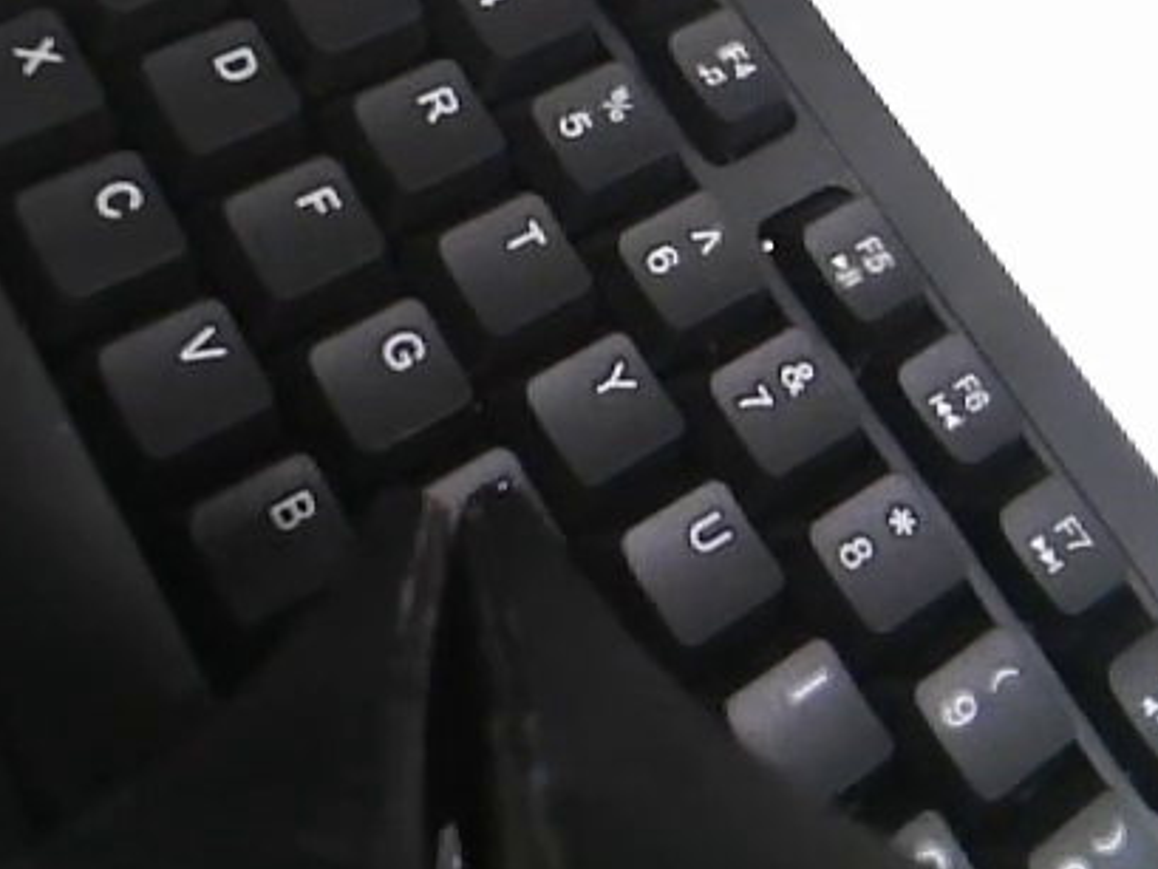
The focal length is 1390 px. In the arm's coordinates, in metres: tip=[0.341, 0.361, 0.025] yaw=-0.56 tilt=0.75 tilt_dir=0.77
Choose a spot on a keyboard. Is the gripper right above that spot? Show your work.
Keyboard: pixel (137, 111)
Going straight down, the gripper lands at: (400, 680)
Offset right in the picture ≈ -0.030 m
Offset up in the picture ≈ 0.059 m
Picture right, in the arm's axes = (cos(yaw), sin(yaw)) = (cos(-0.56), sin(-0.56)) = (0.847, -0.531)
Picture up, in the arm's axes = (-sin(yaw), cos(yaw)) = (0.531, 0.847)
Move = offset right * picture right + offset up * picture up = -0.030 * (0.847, -0.531) + 0.059 * (0.531, 0.847) = (0.006, 0.066) m
Target = tip + move = (0.341, 0.361) + (0.006, 0.066) = (0.347, 0.427) m
Distance to move = sqrt(0.006^2 + 0.066^2) = 0.066 m
Lined up (within 0.02 m)? 0.066 >= 0.02, so no
